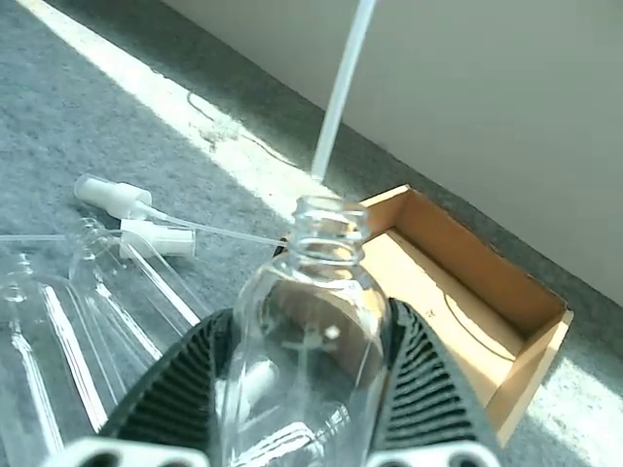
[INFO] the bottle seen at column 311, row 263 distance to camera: 4 inches.
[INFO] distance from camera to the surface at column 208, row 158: 14 inches.
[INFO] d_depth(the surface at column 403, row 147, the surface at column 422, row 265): 5 inches.
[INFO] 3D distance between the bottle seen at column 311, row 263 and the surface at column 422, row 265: 10 inches.
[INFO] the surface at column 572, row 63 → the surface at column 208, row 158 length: 12 inches.
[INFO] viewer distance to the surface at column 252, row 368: 4 inches.
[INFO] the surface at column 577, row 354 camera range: 13 inches.
